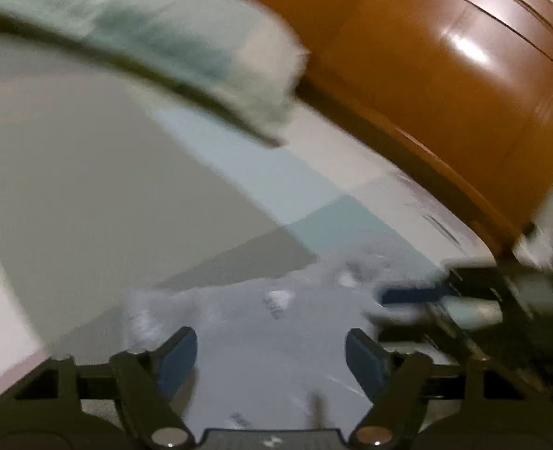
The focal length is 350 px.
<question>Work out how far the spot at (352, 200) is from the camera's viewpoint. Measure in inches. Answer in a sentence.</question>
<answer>The estimated depth of the spot at (352, 200) from the camera is 19 inches.</answer>
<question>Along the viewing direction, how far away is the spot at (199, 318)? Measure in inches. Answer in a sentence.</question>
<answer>In this image, the depth of the spot at (199, 318) is roughly 8 inches.</answer>
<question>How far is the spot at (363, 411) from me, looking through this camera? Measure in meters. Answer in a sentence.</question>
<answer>The spot at (363, 411) sits 0.20 meters from the camera.</answer>
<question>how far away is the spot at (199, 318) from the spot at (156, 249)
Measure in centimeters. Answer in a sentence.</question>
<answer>Taking depth into account, the spot at (156, 249) and the spot at (199, 318) are 7 centimeters apart.</answer>
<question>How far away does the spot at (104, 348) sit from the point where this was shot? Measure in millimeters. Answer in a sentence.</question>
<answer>The spot at (104, 348) appears at a camera distance of 162 millimeters.</answer>
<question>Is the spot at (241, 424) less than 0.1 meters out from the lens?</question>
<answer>no</answer>
